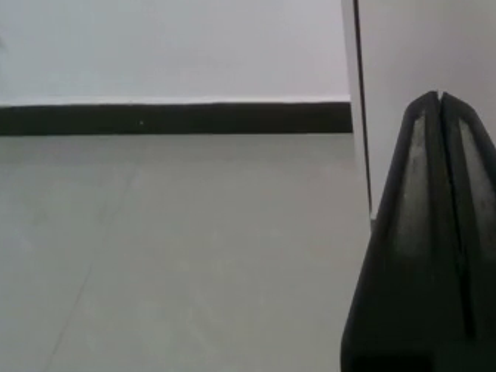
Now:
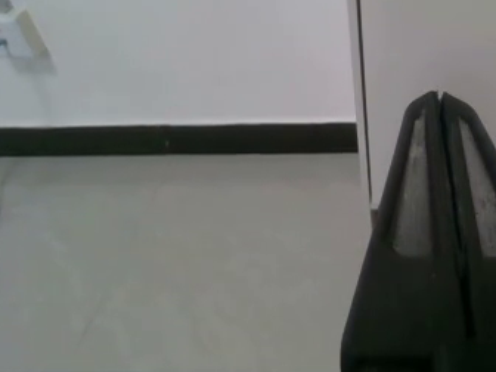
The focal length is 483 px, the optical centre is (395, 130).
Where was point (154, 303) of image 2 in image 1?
[131, 312]
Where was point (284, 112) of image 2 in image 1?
[271, 91]
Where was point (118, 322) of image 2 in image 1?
[92, 335]
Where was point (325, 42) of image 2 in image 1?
[317, 14]
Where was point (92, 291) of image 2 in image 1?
[62, 298]
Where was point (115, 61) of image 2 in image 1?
[71, 34]
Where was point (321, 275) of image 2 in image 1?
[315, 281]
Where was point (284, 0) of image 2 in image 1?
out of view
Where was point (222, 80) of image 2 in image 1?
[198, 56]
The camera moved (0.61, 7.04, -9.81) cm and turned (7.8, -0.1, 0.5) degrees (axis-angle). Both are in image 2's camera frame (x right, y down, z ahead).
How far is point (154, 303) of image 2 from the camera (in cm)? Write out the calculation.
In image 1: (131, 312)
Lens distortion: small
With the camera's turn undone = (131, 312) rotated by (-7.8, 0.1, -0.5) degrees = (117, 394)
Disparity in y = 394 - 303 = 91 px
Pixels from centre = 394 - 130 = 264 px
Depth = (focal length * move down - pixels from centre * move ahead) / disparity = (483 * 7.04 - 264 * (-9.81)) / 91 = (3400.32 - (-2589.84)) / 91 = 5990.16 / 91 = 65.8 cm
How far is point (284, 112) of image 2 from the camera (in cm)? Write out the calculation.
In image 1: (271, 91)
Lens distortion: small
With the camera's turn undone = (271, 91) rotated by (-7.8, 0.1, -0.5) degrees = (272, 158)
Disparity in y = 158 - 112 = 46 px
Pixels from centre = 158 - 130 = 28 px
Depth = (focal length * move down - pixels from centre * move ahead) / disparity = (483 * 7.04 - 28 * (-9.81)) / 46 = (3400.32 - (-274.68)) / 46 = 3675 / 46 = 79.9 cm
